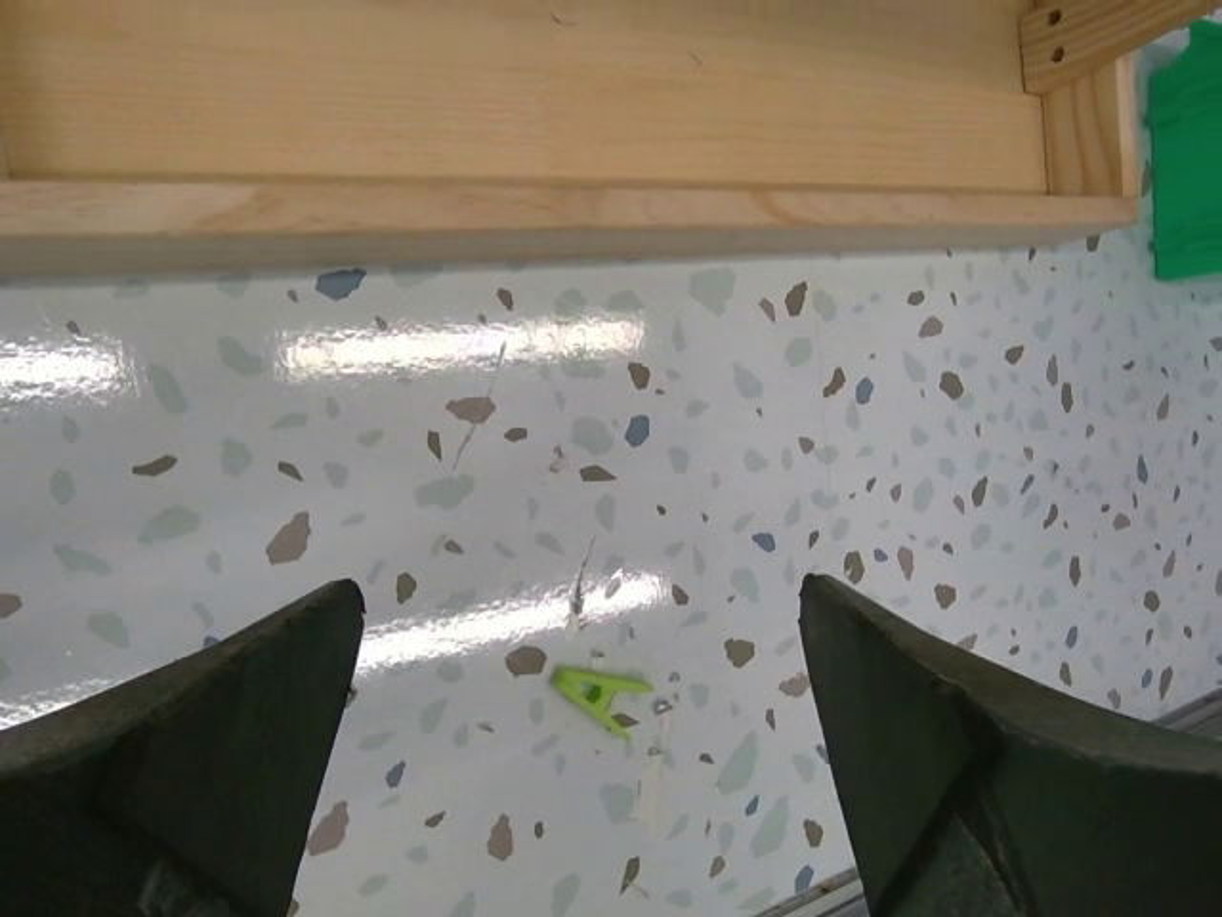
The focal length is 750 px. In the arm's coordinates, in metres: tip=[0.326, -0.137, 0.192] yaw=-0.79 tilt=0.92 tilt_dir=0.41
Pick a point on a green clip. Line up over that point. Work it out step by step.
Green clip: pixel (587, 688)
Going straight down, the gripper lands at: (414, 520)
Offset right in the picture: about 0.079 m
Offset up in the picture: about -0.081 m
Picture right, in the arm's axes = (cos(yaw), sin(yaw)) = (cos(-0.79), sin(-0.79)) = (0.704, -0.710)
Picture up, in the arm's axes = (-sin(yaw), cos(yaw)) = (0.710, 0.704)
Move = offset right * picture right + offset up * picture up = 0.079 * (0.704, -0.710) + (-0.081) * (0.710, 0.704) = (-0.002, -0.113) m
New position = tip + move = (0.326, -0.137) + (-0.002, -0.113) = (0.324, -0.250) m
Length of the move = sqrt((-0.002)^2 + (-0.113)^2) = 0.113 m
Already lined up (within 0.02 m)? 0.113 >= 0.02, so no
